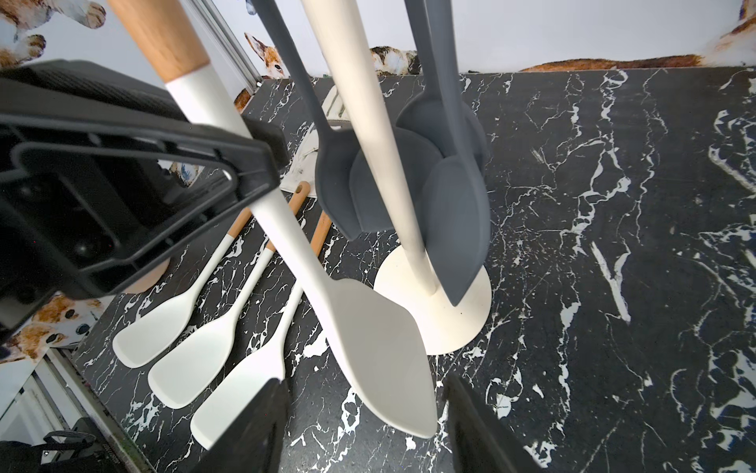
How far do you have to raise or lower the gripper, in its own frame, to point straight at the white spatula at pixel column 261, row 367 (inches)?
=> down by 7.9 in
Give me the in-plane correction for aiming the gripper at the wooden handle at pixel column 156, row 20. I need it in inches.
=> left by 2.2 in; up by 4.1 in
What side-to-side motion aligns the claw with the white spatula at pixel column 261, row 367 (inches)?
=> left by 5.4 in
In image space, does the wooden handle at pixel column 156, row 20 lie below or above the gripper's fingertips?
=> above
